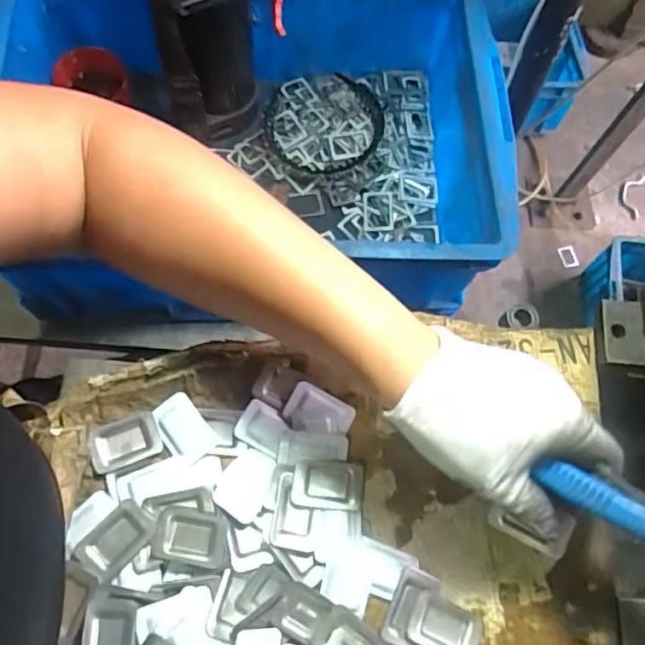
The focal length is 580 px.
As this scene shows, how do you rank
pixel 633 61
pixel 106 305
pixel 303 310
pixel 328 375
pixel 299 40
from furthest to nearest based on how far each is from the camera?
1. pixel 633 61
2. pixel 299 40
3. pixel 106 305
4. pixel 328 375
5. pixel 303 310

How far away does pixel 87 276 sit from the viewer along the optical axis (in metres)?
0.522

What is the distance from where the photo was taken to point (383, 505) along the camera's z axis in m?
0.340

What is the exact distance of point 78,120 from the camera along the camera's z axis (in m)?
0.284

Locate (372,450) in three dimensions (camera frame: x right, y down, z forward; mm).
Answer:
(30, 78, 350)

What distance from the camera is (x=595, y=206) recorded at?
4.546 feet

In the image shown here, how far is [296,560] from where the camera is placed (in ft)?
1.050

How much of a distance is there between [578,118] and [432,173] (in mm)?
969

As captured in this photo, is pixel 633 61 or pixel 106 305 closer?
pixel 106 305

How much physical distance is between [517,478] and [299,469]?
0.124 meters

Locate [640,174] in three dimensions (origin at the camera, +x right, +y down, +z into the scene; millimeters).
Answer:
(757, -353, 1380)

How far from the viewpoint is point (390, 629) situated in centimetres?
31.3

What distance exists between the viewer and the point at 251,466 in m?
0.342

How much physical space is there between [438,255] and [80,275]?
0.318 metres

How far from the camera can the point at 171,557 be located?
1.042ft

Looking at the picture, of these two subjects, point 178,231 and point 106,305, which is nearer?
point 178,231

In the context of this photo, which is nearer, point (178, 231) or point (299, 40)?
point (178, 231)

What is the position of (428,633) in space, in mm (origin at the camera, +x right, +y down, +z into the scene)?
(58, 169, 315)

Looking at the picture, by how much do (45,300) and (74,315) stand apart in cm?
3.6

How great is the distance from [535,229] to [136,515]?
1.243 m

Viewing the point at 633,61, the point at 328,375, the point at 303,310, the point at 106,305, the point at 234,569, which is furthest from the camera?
the point at 633,61

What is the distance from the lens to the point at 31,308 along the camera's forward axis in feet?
1.964
